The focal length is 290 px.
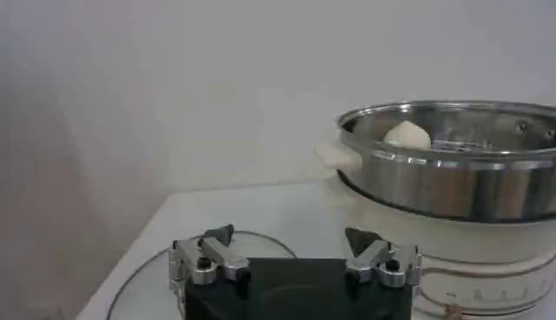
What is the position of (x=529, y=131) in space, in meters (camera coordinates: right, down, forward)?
(0.370, -0.042, 0.416)

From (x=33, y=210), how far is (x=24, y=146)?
0.202 metres

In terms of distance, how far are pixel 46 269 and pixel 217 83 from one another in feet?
2.706

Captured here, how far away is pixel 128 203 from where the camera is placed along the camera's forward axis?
80.0 cm

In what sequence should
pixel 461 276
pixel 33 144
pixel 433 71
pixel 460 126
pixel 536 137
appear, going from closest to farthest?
pixel 461 276, pixel 536 137, pixel 460 126, pixel 433 71, pixel 33 144

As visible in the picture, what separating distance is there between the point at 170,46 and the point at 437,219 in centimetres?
62.6

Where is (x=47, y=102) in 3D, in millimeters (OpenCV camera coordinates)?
(-566, -143, 703)

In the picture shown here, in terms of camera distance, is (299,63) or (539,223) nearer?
(539,223)

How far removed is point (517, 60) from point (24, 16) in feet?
3.583

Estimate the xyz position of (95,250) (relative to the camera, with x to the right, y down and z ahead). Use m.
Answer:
(-0.550, 0.274, 0.868)

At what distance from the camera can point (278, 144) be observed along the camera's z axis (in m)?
0.721

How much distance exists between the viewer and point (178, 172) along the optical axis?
76.0 cm

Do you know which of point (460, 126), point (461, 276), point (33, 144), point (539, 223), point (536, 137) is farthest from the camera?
point (33, 144)

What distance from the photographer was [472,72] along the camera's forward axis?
2.094 feet

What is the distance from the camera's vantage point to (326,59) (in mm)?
643

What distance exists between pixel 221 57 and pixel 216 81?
5.4 cm

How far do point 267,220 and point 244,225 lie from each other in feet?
0.158

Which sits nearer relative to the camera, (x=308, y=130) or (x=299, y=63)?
(x=299, y=63)

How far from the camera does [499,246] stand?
0.293m

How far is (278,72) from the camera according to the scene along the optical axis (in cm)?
65.8

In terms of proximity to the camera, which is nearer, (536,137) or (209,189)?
(536,137)

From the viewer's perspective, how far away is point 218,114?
70.0 centimetres

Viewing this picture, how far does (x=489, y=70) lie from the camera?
0.636 metres
